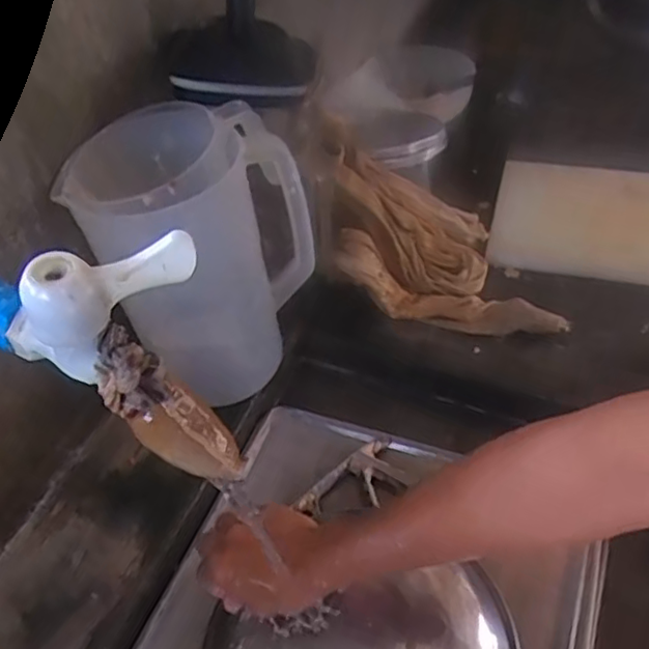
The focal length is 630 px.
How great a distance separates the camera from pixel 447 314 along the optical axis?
0.706 metres

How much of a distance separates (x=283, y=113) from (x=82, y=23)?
0.599 ft

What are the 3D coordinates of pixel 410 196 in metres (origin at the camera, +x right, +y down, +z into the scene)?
(0.101, -0.151, 0.748)

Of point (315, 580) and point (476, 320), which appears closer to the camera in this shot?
point (315, 580)

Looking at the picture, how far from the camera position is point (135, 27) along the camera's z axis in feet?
1.852

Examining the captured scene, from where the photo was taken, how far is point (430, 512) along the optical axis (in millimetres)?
385

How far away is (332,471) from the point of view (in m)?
0.617

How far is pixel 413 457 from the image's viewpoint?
62.3 centimetres

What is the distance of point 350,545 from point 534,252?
469mm

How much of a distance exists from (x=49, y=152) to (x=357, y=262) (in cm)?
30.6

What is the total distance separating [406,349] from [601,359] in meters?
0.203

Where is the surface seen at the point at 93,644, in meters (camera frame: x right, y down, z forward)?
(-0.188, 0.260, 0.516)

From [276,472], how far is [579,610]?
30.5 cm

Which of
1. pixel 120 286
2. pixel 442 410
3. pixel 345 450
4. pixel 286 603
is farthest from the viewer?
pixel 442 410

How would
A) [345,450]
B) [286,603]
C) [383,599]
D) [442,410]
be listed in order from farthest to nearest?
[442,410]
[345,450]
[383,599]
[286,603]

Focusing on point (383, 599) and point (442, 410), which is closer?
point (383, 599)

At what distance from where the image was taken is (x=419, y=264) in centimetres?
72.5

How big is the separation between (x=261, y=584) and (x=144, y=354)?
0.247 meters

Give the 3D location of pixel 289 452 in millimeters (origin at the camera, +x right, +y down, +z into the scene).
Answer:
(-36, 133, 660)

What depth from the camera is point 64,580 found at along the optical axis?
21.72 inches

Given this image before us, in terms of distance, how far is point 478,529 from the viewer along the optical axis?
371 mm

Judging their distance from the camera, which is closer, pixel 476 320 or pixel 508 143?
pixel 476 320

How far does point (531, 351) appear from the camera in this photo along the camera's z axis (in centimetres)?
67.5
